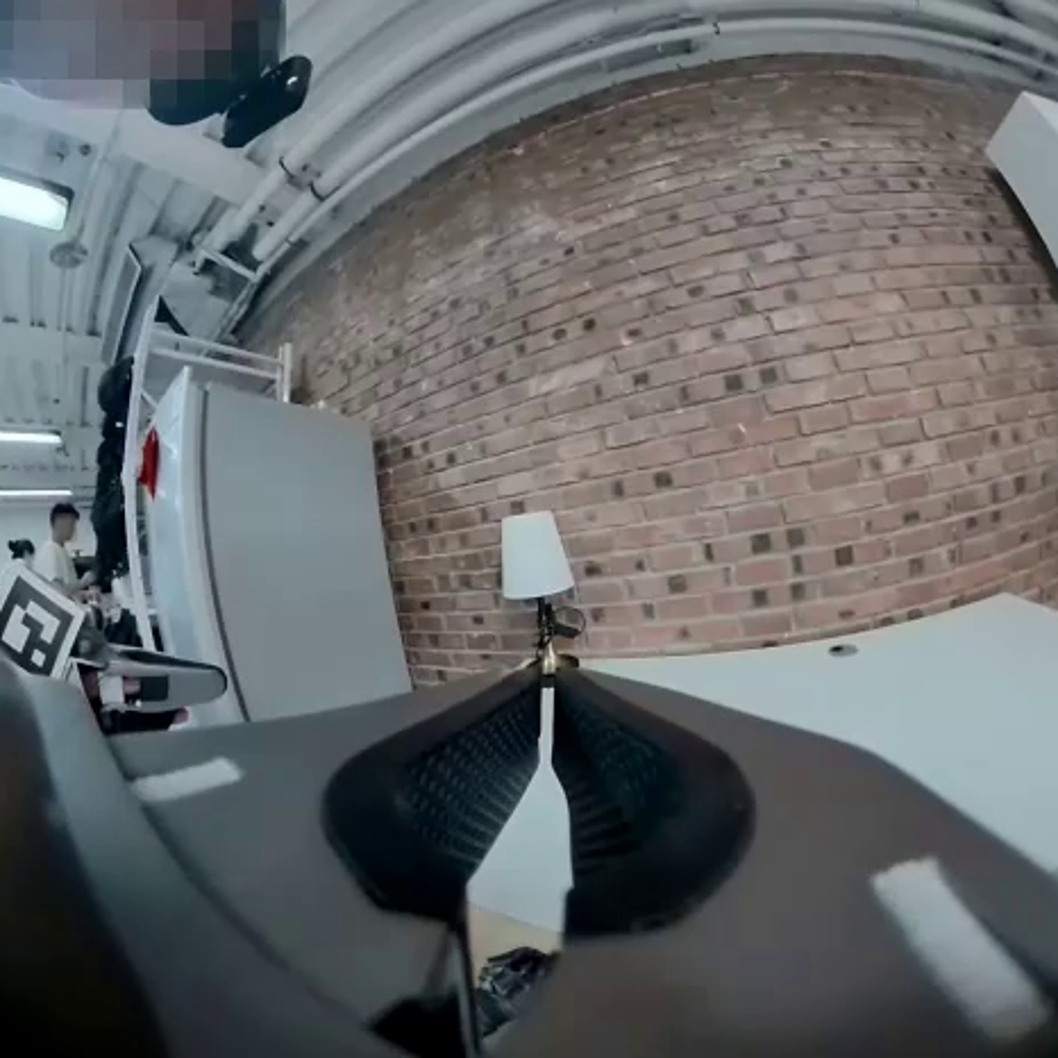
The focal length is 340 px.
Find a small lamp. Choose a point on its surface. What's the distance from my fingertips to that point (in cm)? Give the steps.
Where the fingertips would meet: pixel (529, 659), depth ~ 10.7 cm
Small lamp: pixel (534, 559), depth ~ 70.5 cm
Ahead = object depth - fingertip depth = 70.5 - 10.7 = 59.8 cm
Right of the fingertips ~ -2.6 cm
Down from the fingertips ~ 7.5 cm
Straight-line distance = sqrt(ahead**2 + right**2 + down**2) = sqrt(59.8**2 + (-2.6)**2 + 7.5**2) = 60.3 cm
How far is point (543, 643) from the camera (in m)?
0.745
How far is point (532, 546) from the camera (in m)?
0.712
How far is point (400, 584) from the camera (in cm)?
103.7
